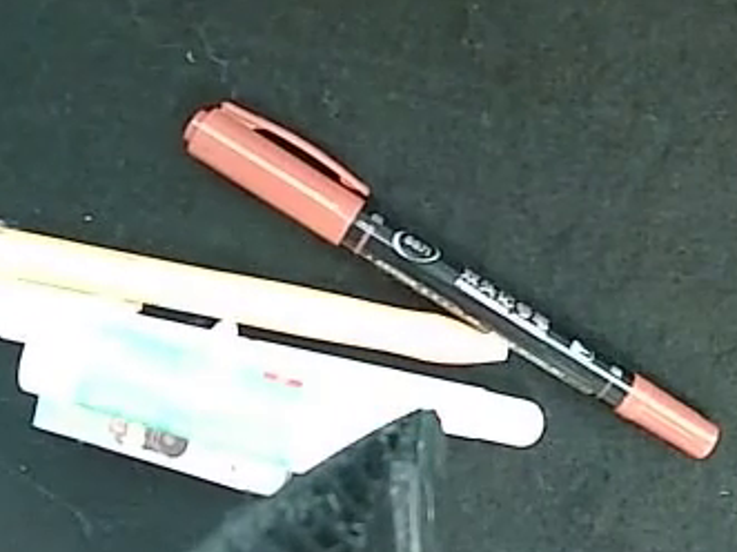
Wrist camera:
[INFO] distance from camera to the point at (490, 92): 23.3 cm
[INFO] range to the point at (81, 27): 24.4 cm
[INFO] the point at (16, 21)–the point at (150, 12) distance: 3.1 cm
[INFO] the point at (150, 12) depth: 24.1 cm
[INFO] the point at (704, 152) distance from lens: 22.9 cm
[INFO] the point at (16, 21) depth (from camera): 24.6 cm
